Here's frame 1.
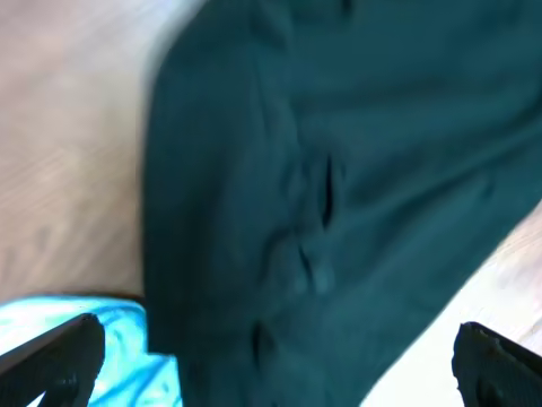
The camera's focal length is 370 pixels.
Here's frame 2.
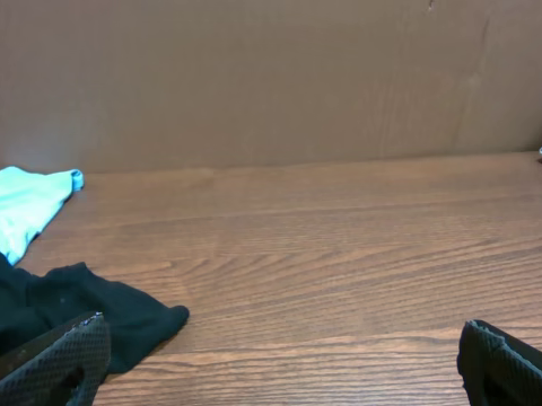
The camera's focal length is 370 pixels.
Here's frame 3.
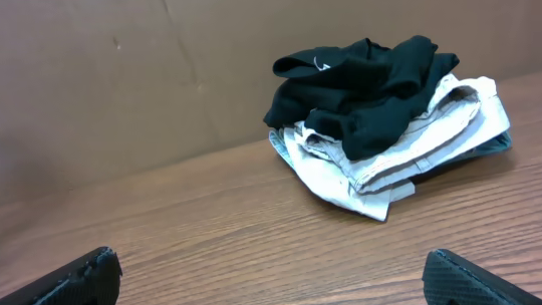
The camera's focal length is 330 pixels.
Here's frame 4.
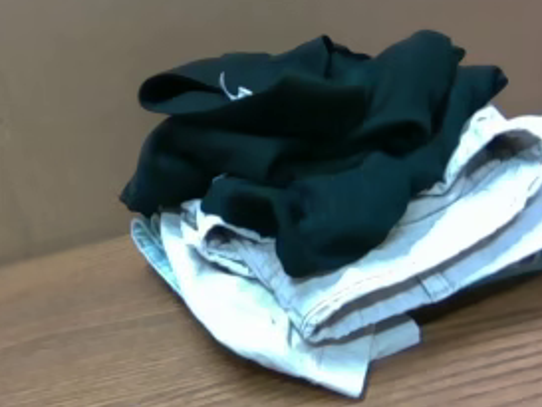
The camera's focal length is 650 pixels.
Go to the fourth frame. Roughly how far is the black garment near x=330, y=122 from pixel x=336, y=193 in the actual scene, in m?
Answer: About 0.052 m
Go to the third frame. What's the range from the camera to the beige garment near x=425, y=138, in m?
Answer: About 0.359 m
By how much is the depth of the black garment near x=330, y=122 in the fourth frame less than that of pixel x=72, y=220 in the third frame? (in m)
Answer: 0.145 m
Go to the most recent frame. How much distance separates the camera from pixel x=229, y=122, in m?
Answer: About 0.403 m
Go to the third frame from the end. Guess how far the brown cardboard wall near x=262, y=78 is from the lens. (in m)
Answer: About 0.545 m
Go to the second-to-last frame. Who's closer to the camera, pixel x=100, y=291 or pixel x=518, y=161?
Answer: Pixel x=100, y=291
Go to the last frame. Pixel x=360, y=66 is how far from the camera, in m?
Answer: About 0.468 m
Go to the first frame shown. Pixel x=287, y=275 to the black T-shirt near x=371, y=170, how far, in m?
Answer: About 0.106 m
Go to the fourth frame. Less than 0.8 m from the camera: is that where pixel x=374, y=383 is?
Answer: Yes
